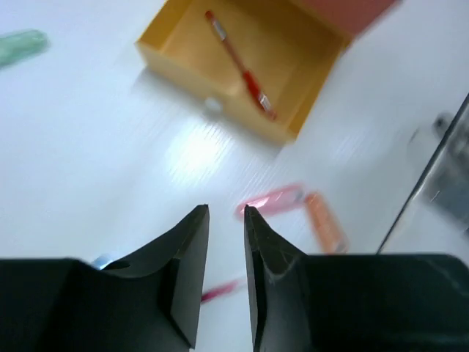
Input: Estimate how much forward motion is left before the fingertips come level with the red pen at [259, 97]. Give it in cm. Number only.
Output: 21.2
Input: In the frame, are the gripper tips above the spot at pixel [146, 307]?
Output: yes
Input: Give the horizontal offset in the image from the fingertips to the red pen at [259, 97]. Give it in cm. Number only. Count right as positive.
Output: 3.5
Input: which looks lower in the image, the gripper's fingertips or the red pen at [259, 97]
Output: the gripper's fingertips
